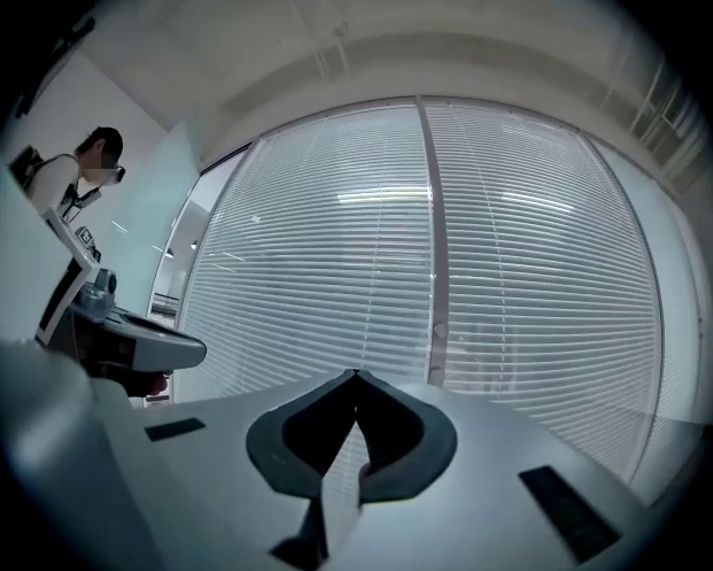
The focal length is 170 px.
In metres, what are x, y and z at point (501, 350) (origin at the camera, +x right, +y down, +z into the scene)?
(0.328, 0.149, 0.314)

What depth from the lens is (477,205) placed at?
1.383 feet

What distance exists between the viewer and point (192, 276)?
677 millimetres

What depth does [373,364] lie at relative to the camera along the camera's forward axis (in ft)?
1.295

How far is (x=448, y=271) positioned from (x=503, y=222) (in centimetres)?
23.5

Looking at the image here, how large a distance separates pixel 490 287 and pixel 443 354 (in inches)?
7.71

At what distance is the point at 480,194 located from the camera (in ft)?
1.399

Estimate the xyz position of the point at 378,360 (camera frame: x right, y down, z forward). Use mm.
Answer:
(52, 179, 396)

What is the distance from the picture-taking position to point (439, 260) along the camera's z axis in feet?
1.359

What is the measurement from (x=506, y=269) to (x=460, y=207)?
21.5cm

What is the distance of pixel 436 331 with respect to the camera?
0.371 meters

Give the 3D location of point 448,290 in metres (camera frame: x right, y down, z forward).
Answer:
(0.220, 0.011, 0.388)

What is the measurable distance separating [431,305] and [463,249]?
16.9cm

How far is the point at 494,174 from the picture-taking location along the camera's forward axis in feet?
1.409

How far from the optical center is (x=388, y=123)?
637 millimetres

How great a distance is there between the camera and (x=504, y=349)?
0.312 meters
